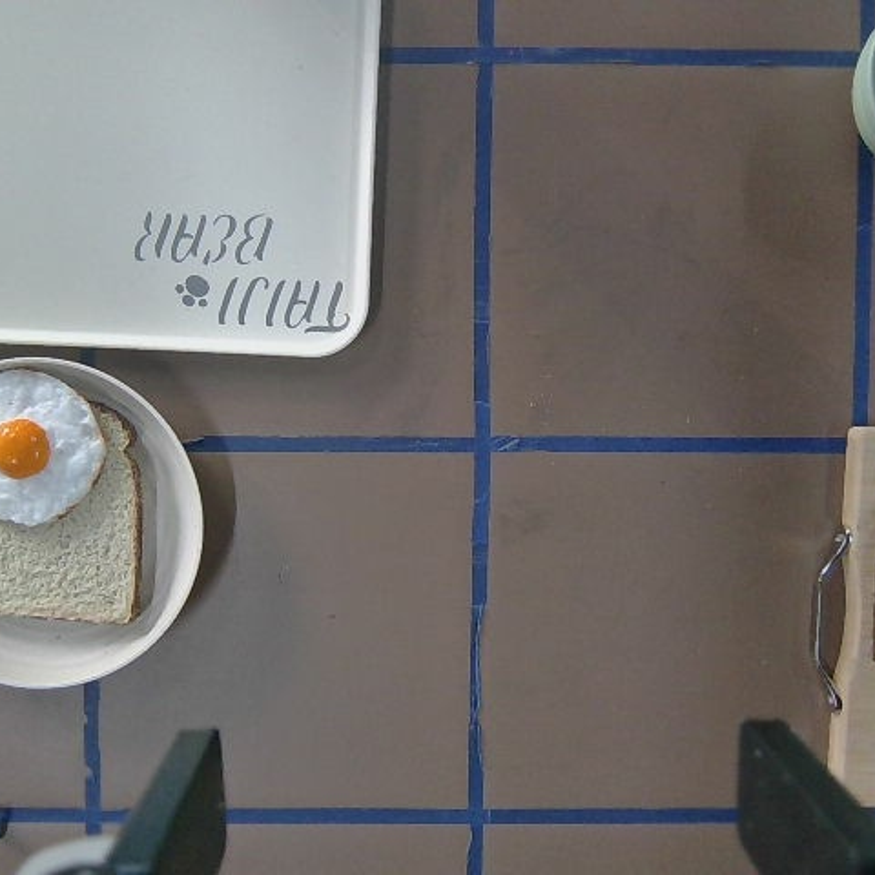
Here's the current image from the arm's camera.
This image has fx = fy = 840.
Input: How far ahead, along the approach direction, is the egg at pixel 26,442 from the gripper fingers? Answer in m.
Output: 0.333 meters
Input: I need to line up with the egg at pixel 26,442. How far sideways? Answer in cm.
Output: left by 23.7 centimeters
